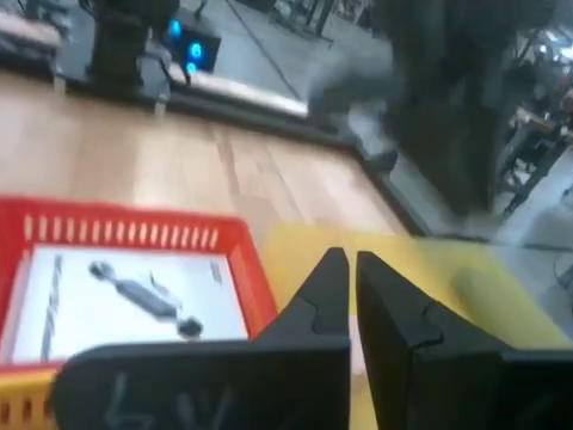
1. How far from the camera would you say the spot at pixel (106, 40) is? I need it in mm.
473 millimeters
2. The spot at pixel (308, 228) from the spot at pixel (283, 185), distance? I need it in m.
0.190 meters
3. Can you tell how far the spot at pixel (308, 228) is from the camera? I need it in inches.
12.1 inches
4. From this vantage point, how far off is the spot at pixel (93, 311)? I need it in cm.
22.3 centimeters
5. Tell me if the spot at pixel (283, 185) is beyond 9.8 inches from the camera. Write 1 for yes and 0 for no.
1
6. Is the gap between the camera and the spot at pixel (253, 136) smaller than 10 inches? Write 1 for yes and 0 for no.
0
